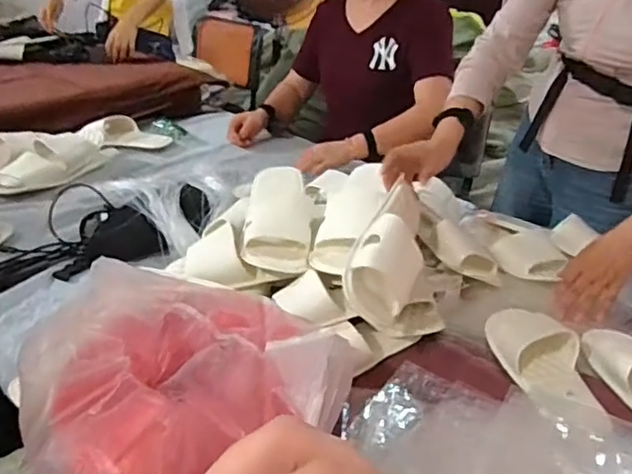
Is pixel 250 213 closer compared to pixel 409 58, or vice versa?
pixel 250 213

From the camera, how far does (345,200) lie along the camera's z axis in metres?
0.927

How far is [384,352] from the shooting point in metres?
0.817

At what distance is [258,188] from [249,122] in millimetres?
631

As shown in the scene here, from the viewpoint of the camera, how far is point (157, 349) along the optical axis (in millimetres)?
587

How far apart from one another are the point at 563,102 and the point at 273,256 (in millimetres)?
672

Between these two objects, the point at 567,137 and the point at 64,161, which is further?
the point at 64,161

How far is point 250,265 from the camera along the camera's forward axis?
893 millimetres

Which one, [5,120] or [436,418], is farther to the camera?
[5,120]

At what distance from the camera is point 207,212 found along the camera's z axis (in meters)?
1.164

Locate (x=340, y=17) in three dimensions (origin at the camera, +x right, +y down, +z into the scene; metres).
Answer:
(0.069, -0.610, 1.611)

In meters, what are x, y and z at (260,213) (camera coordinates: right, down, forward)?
(-0.091, -0.037, 0.932)

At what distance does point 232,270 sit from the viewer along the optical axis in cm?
86.4

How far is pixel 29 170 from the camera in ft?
4.212

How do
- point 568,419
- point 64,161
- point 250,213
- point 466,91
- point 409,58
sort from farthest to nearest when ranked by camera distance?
point 409,58
point 64,161
point 466,91
point 250,213
point 568,419

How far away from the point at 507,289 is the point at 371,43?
33.68 inches

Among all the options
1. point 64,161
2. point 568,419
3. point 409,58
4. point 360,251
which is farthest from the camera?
point 409,58

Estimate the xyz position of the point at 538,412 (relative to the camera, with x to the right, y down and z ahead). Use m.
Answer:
(0.262, 0.207, 0.654)

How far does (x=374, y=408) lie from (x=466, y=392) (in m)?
0.127

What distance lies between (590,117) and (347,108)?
701 mm

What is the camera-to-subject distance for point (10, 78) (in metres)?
1.806

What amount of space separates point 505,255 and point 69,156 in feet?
3.391

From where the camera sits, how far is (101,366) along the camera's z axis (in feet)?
1.846
